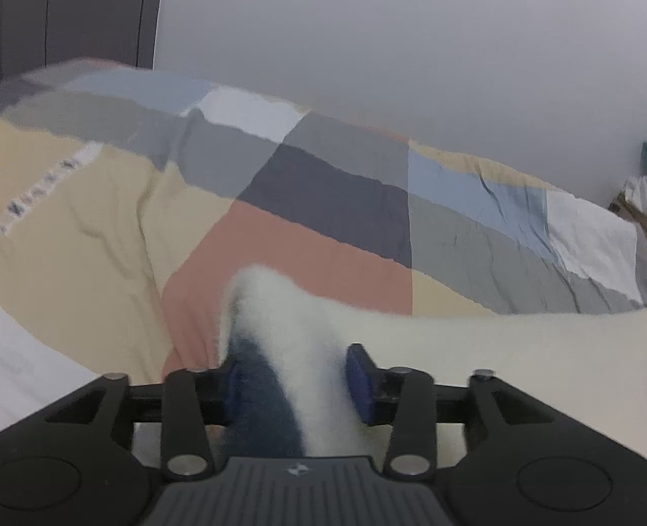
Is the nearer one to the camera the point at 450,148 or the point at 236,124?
the point at 236,124

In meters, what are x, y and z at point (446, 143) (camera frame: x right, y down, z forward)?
(0.373, -0.358, 1.063)

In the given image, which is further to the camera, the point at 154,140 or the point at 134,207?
the point at 154,140

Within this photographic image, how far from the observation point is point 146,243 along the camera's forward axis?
0.273 metres

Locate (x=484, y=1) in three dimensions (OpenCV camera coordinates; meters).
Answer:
(0.455, -0.715, 0.786)

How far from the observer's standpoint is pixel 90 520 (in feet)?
0.129

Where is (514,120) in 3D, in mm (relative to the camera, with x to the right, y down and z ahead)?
(578, -425, 973)

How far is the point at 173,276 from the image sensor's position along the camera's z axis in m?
0.256

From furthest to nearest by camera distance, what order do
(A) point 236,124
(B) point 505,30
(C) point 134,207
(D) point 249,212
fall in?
(B) point 505,30 > (A) point 236,124 > (D) point 249,212 > (C) point 134,207

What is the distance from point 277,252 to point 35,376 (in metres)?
0.215

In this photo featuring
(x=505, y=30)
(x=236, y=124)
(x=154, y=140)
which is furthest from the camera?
(x=505, y=30)

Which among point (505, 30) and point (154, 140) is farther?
point (505, 30)

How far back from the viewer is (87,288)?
0.230 metres

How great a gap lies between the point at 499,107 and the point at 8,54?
6.129 ft

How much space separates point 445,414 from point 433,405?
0.017m

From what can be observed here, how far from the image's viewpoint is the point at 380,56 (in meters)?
0.944

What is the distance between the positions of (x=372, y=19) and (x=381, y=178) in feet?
2.226

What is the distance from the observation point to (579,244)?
1.623 ft

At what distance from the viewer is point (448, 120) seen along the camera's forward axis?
101.8 cm

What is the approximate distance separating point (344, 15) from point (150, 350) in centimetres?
101.6

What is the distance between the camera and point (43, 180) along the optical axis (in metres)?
0.299

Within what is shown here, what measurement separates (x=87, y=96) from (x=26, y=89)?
5.56 inches

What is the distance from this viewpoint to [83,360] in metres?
0.189
